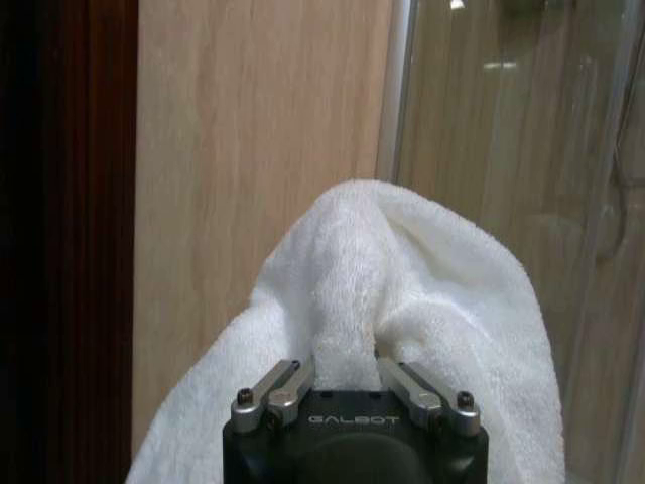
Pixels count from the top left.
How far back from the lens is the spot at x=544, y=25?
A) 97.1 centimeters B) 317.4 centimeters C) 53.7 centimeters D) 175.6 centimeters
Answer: C)
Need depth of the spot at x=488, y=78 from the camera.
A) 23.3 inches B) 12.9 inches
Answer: A)
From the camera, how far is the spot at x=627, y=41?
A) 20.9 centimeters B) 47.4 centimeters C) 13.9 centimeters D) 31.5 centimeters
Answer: B)
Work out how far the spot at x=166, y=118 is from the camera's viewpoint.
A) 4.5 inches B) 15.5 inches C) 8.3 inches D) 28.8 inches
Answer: B)
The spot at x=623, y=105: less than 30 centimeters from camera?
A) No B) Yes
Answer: A)
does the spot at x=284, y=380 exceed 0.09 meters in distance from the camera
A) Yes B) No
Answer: A)
